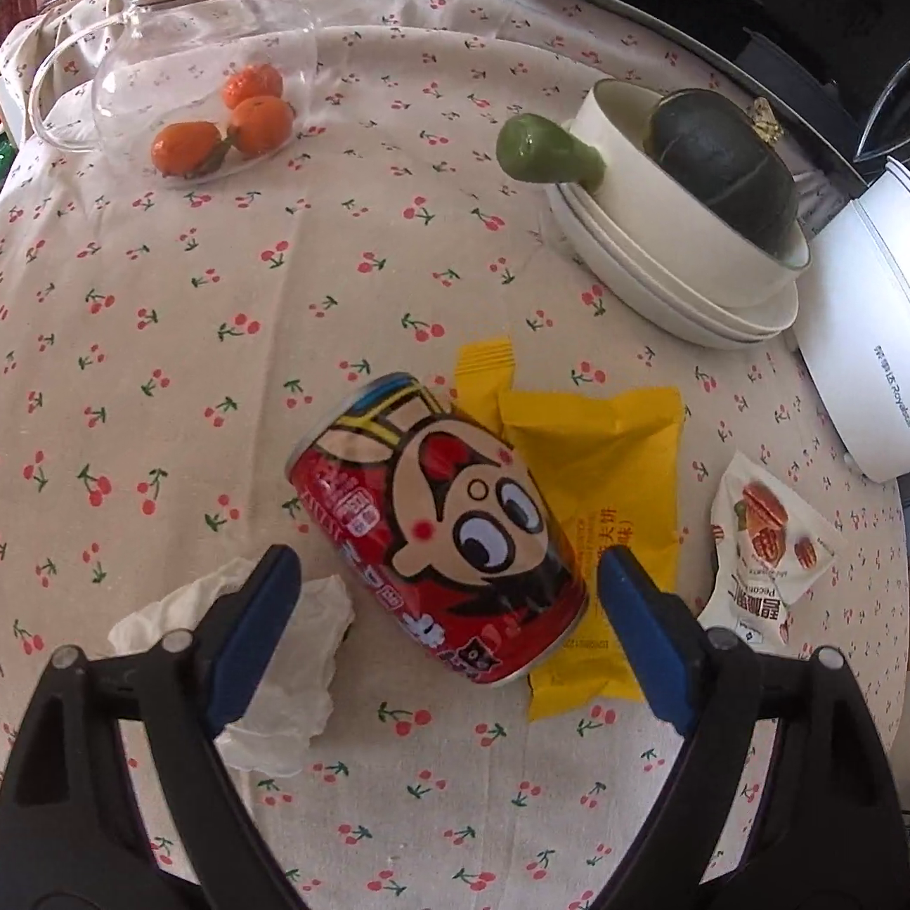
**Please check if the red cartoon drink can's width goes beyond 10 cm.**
No

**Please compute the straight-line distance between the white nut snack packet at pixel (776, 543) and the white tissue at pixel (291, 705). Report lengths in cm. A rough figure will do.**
21 cm

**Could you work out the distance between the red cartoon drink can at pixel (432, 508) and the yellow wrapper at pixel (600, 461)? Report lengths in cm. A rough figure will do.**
7 cm

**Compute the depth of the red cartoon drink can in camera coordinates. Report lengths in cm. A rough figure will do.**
10 cm

